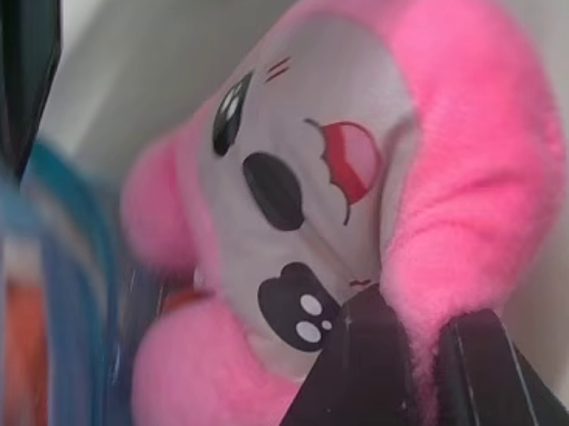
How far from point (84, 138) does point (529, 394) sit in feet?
0.591

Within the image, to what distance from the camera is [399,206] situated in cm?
9.0

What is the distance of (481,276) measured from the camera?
79mm

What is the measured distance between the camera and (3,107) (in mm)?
129

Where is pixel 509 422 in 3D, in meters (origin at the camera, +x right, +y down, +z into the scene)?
(0.024, 0.022, 0.061)

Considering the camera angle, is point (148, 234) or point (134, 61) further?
point (134, 61)

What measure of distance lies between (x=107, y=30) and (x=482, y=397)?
209 millimetres

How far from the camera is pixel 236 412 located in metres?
0.114

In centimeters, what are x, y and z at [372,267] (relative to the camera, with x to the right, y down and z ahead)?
(1.4, 0.8, 9.4)

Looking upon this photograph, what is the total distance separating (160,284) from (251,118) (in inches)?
2.40

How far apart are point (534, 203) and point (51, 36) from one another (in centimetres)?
10.3

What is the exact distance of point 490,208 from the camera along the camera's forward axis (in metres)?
0.084

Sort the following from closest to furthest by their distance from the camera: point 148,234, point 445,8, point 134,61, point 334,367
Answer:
point 334,367
point 445,8
point 148,234
point 134,61

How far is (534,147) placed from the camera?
8.8 cm

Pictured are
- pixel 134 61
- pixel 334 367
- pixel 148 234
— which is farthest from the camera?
pixel 134 61

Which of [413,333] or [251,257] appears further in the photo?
[251,257]

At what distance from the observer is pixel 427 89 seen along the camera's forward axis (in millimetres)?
91

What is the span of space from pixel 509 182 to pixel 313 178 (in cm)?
3.1

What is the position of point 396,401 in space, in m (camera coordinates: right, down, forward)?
(0.012, 0.020, 0.063)

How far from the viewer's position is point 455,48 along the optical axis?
9.2 cm

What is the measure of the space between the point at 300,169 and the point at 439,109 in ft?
0.083

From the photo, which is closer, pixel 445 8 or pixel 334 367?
pixel 334 367

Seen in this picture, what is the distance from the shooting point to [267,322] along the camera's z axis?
0.111m
